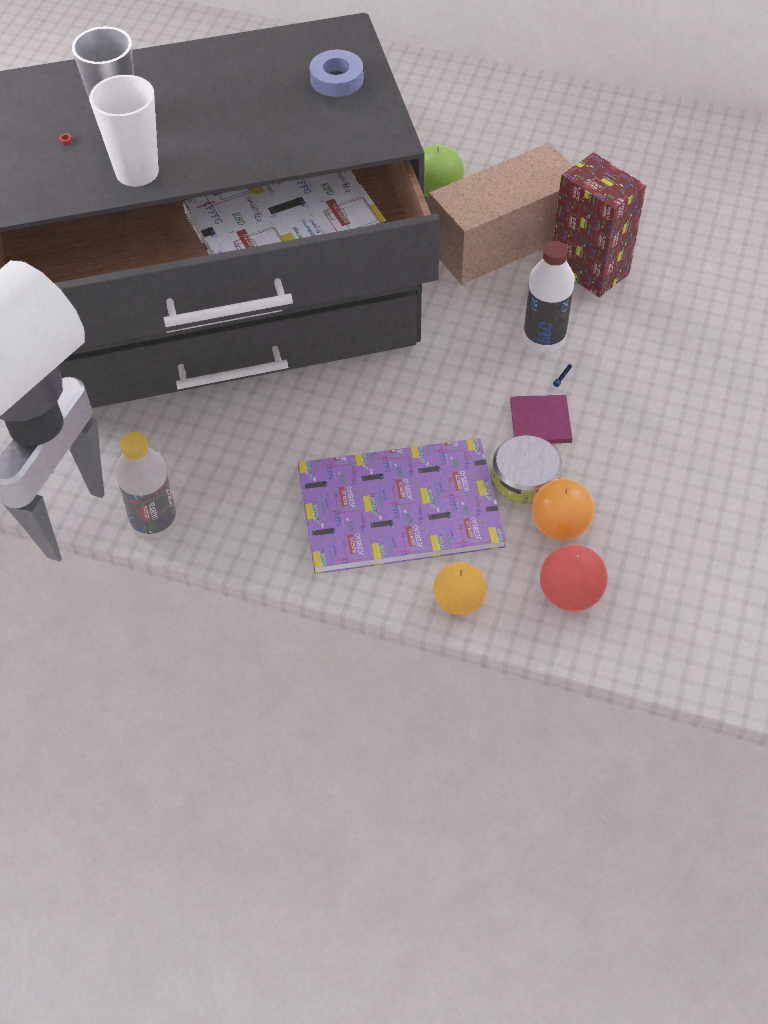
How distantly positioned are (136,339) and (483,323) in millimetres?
470

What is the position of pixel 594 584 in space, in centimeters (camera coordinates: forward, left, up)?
(152.9, -23.6, -8.1)

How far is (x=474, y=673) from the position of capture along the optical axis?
7.298 feet

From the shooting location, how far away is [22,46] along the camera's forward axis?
2.189 m

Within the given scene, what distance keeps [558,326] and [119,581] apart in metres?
0.951

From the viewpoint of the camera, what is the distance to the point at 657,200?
6.469 ft

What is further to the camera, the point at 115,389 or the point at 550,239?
the point at 550,239

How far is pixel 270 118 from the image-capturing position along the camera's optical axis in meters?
1.596

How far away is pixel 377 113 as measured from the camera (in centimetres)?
159.9

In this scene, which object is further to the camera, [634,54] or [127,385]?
[634,54]

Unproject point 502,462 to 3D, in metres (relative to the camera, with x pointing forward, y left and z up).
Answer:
(1.658, -0.144, 0.060)

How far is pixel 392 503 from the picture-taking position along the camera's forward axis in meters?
1.650

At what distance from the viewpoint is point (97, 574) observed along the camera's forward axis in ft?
7.677

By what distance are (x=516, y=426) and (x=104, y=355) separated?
51.9cm

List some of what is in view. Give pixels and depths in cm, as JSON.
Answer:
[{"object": "bottle", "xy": [549, 300], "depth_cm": 172.5}, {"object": "box", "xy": [499, 212], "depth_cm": 181.7}]

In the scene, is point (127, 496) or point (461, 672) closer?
point (127, 496)

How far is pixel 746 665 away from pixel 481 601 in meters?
0.306

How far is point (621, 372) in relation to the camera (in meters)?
1.785
